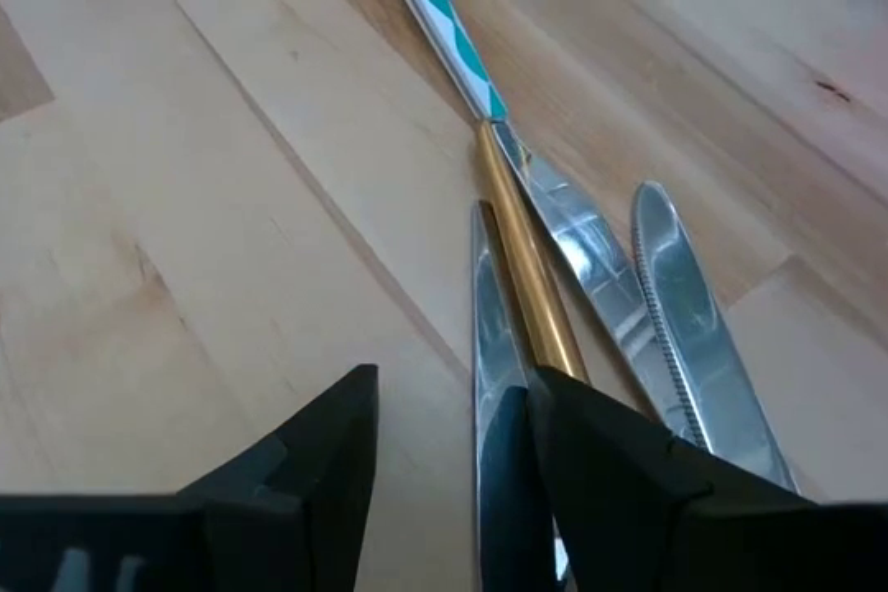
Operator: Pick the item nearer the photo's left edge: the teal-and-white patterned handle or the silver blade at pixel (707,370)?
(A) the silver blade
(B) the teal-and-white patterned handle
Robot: B
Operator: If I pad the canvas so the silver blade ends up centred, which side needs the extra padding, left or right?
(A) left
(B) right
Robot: B
